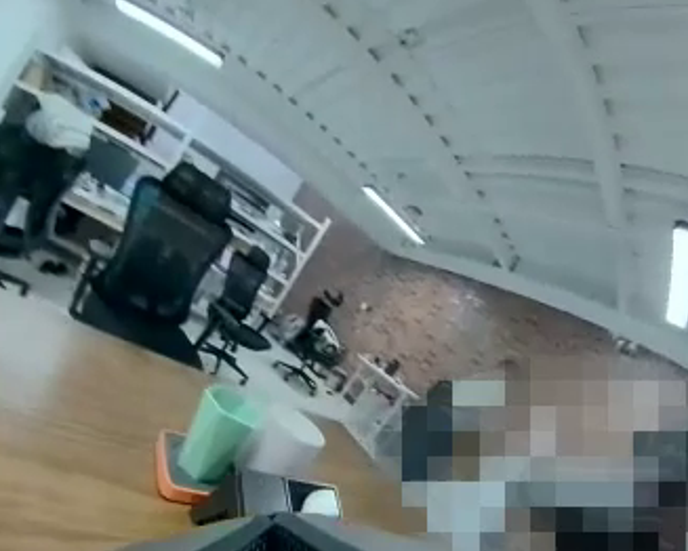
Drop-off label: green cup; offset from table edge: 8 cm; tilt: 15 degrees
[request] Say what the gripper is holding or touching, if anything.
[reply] Nothing that can be clearly seen
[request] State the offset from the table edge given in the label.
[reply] 8 cm
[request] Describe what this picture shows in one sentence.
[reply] A tilted view of an office with a wooden table holding a green cup and a white cup, black swivel chairs and white shelved desks behind it, a brick wall, and a pixelated area at the lower right.
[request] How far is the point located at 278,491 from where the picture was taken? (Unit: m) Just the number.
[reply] 0.22
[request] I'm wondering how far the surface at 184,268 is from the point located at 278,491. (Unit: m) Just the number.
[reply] 1.27
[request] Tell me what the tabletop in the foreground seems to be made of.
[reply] It seems to be made of wood or a wood-look material.
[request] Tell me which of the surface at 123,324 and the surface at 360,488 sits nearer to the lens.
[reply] surface at 360,488
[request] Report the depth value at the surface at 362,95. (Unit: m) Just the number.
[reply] 2.90
